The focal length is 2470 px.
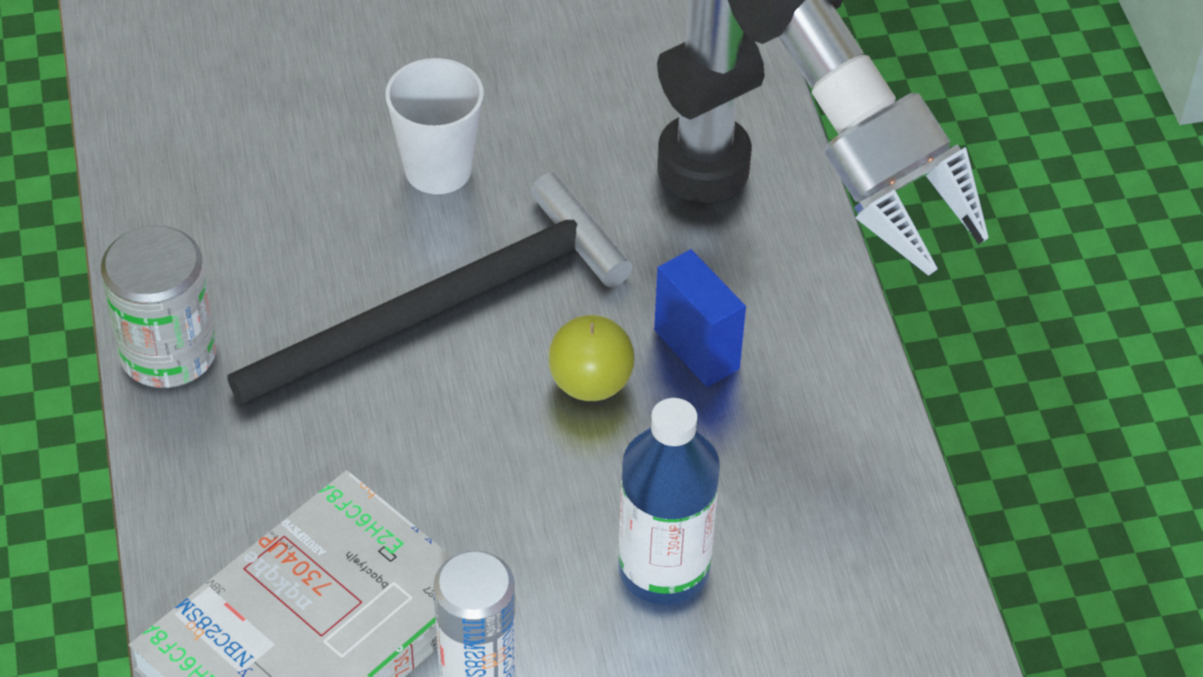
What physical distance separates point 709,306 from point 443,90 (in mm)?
315

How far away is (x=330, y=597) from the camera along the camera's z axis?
172.4 centimetres

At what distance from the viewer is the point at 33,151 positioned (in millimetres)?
3044

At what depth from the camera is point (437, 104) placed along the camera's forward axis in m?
2.006

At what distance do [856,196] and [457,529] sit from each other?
0.377 m

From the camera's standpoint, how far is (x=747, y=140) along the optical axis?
2.002 meters

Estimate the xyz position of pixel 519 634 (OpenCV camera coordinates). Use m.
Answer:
(-0.058, 0.209, 1.746)

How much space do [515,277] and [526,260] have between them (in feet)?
0.071

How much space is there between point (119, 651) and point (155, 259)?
895mm

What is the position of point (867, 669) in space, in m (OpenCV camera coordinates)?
(0.186, 0.232, 1.733)

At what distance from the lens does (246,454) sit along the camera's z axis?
1.840m

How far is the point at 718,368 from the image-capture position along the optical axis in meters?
1.878

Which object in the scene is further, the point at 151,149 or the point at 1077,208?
the point at 1077,208

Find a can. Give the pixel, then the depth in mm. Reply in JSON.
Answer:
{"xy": [159, 306], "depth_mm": 1798}

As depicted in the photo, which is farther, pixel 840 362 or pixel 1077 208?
pixel 1077 208

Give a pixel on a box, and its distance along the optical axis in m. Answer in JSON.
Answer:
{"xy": [699, 317], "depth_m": 1.840}

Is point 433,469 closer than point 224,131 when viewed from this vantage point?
Yes

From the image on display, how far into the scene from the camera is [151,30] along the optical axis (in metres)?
2.118

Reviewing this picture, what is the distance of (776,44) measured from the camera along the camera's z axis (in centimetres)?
212.1
